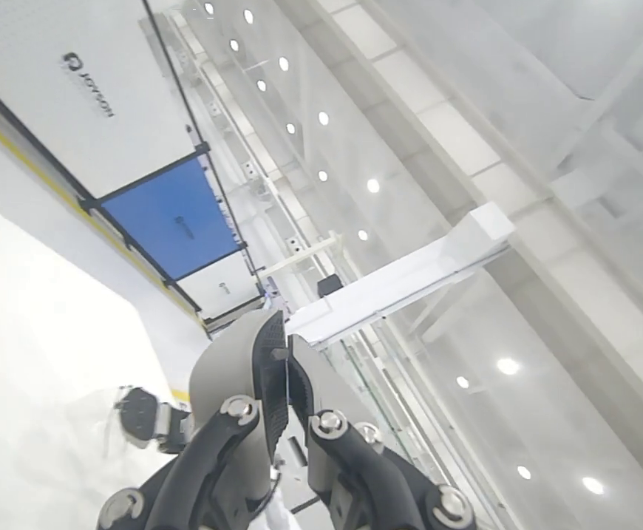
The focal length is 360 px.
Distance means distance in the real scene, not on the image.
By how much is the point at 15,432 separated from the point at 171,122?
228.4cm

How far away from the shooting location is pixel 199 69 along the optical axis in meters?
5.802

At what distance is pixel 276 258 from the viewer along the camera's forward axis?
5.642 m

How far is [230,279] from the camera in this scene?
3.876 meters

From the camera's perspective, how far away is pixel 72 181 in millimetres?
2127

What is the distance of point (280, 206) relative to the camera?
5835 millimetres

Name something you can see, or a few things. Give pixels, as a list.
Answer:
- strip (278,354)

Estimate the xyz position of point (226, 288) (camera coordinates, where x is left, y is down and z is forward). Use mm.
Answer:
(1146, 284, 3971)

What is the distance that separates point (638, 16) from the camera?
232.4 centimetres

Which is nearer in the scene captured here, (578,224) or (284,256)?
(578,224)

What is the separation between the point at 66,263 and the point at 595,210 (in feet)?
11.565

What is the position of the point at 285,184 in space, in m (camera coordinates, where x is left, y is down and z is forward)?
(0.632, -1.332, 6.076)

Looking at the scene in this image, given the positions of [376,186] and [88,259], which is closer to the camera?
[88,259]

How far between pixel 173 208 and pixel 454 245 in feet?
8.402

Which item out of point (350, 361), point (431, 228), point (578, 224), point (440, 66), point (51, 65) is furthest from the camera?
point (350, 361)

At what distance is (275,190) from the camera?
5.896 meters

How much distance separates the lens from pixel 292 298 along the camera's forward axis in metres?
5.462

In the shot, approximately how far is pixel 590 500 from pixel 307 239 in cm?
496.9
